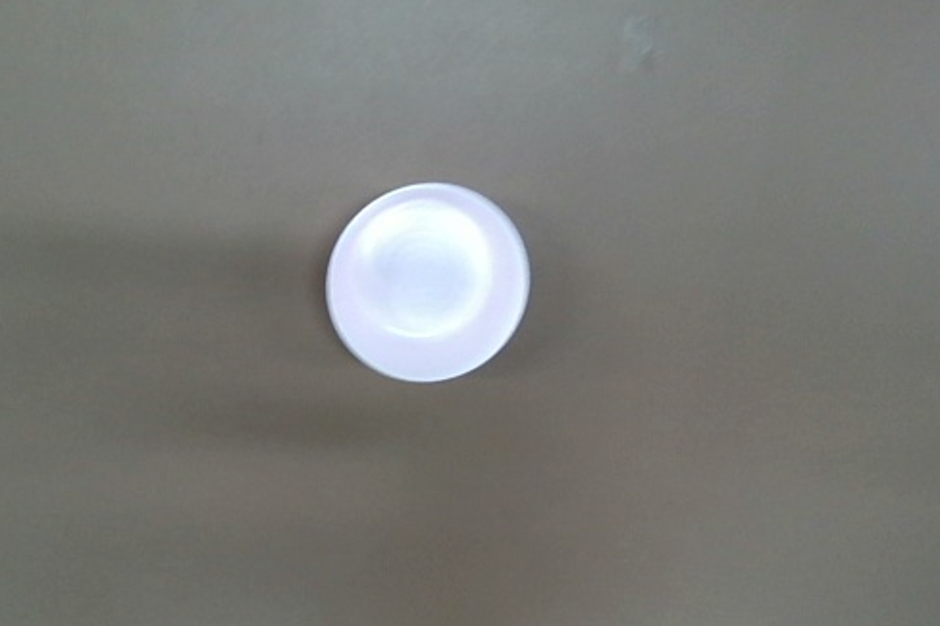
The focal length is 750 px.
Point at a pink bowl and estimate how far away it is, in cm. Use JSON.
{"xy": [430, 284], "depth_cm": 48.9}
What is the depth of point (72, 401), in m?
0.504
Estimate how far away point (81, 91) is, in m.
0.434
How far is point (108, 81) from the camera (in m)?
0.433
